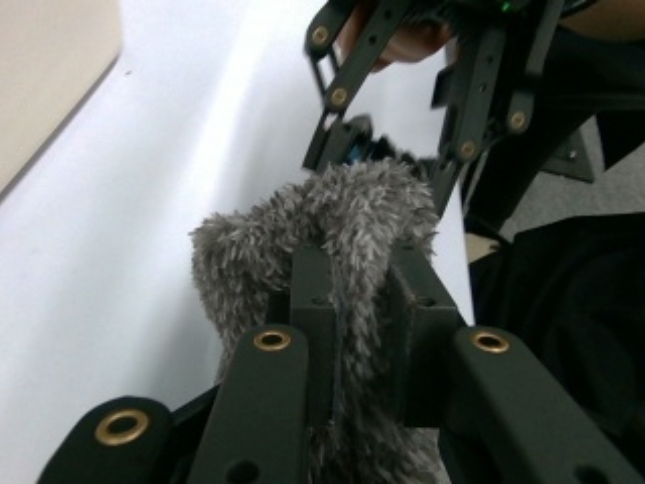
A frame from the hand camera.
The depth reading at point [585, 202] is 53.7 inches.
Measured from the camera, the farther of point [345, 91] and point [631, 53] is point [631, 53].
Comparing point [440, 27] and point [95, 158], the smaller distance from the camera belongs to point [440, 27].
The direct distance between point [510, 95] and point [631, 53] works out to 15.6 inches.
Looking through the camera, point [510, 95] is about 6.6 inches away.
